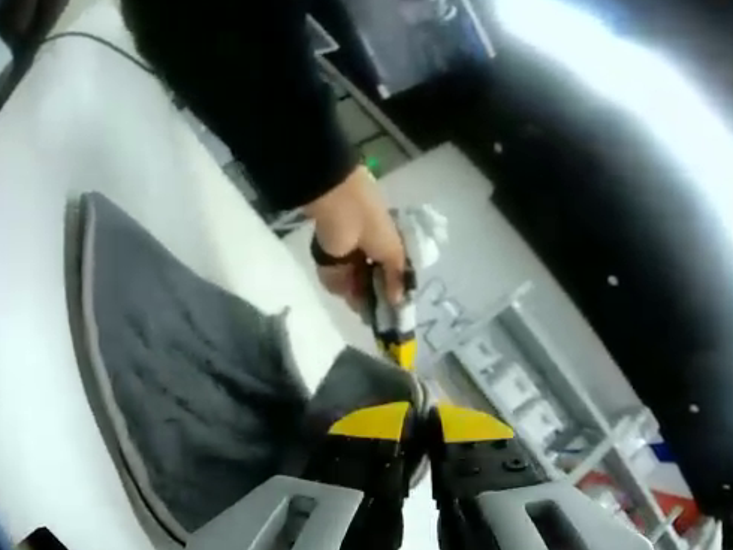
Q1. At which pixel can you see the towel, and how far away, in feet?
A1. (201,366), 0.7 feet

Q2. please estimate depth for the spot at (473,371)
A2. Approximately 7.2 feet

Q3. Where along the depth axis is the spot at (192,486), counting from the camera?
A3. Approximately 0.4 feet

